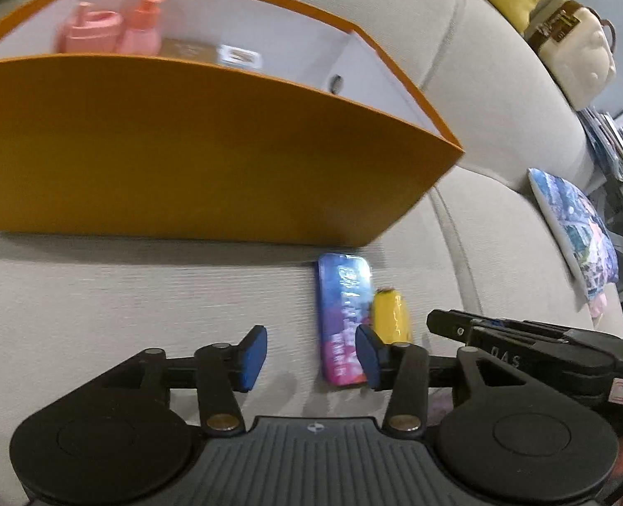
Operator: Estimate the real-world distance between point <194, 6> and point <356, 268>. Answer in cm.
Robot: 27 centimetres or so.
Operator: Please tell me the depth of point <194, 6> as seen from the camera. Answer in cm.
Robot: It's 19 centimetres away.
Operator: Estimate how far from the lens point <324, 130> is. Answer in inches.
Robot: About 5 inches from the camera.
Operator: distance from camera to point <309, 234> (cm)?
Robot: It's 20 centimetres away.
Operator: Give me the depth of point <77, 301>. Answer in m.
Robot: Looks like 0.13 metres.
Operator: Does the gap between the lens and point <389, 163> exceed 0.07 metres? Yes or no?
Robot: yes
